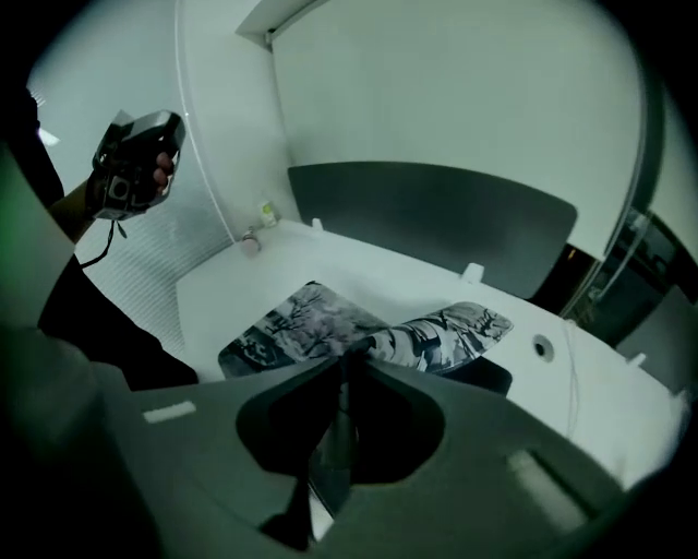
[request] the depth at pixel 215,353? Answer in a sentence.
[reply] Pixel 215,353 sits 0.318 m from the camera.
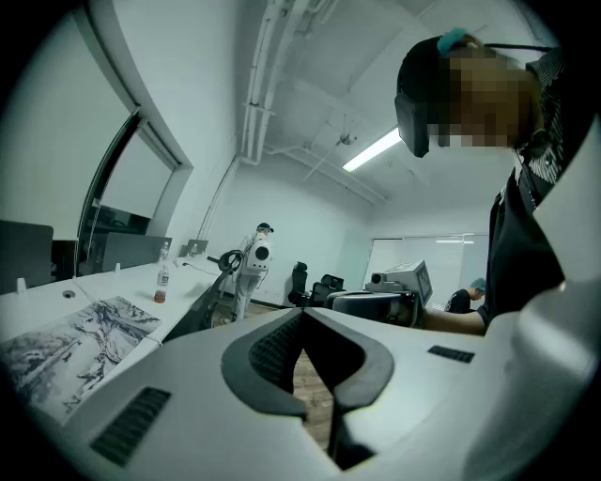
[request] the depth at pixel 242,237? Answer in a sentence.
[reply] Pixel 242,237 sits 2.537 m from the camera.
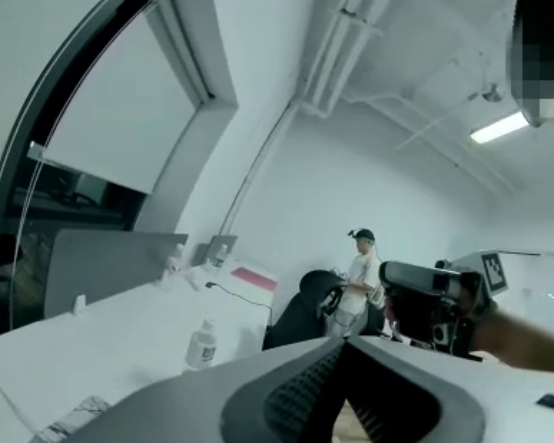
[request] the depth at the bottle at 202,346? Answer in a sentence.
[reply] The bottle at 202,346 sits 0.440 m from the camera.
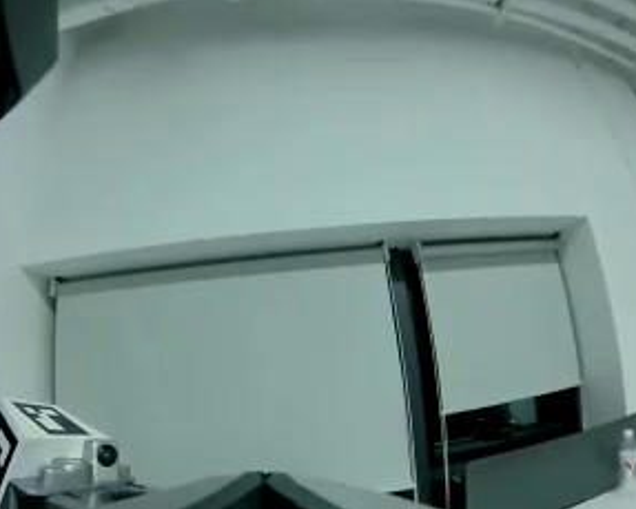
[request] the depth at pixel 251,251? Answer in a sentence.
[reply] Pixel 251,251 sits 1.140 m from the camera.
